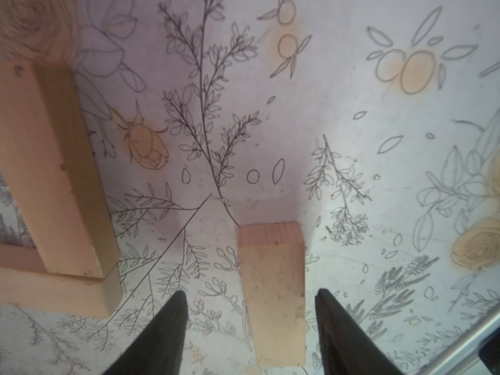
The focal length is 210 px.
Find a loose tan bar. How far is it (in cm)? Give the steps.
Location: (272, 275)
Opposite edges: (244, 295), (305, 293)
Size in the image = √((305 − 244)² + (295 − 293)²) = 61 px
True size ≈ 2.9 cm
Depth = focal length × true size / size in the image = 210 × 2.9 / 61 = 10.0 cm
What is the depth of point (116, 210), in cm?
10.7
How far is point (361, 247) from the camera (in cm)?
10.9
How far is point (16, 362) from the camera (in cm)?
17.8
